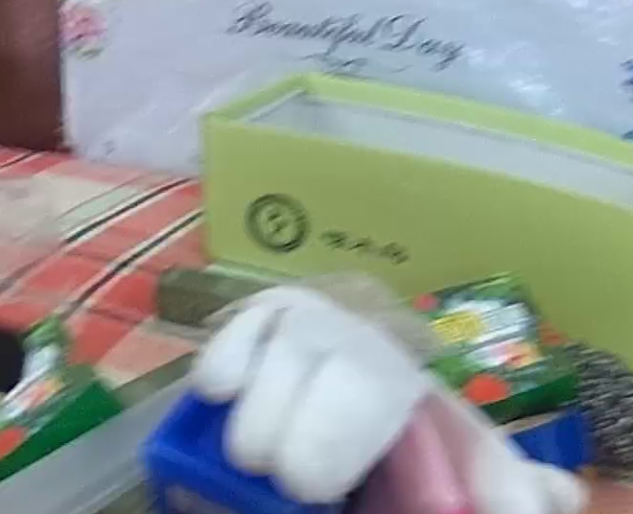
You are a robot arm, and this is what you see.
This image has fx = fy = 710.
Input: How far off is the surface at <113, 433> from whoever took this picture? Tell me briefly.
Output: Roughly 9.2 in.
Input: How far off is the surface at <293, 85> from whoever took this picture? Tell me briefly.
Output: Roughly 20.1 in.
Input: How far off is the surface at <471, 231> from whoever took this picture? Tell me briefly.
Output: Roughly 14.4 in.
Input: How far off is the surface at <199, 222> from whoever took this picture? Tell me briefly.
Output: Roughly 18.6 in.
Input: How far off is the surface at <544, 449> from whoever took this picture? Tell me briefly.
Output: Roughly 9.5 in.
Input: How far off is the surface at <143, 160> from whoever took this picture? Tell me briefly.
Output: Roughly 23.7 in.
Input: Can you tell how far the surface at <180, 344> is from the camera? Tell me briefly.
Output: The surface at <180, 344> sits about 13.6 in away.
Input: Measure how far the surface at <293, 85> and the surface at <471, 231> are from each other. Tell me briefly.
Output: About 8.1 in apart.
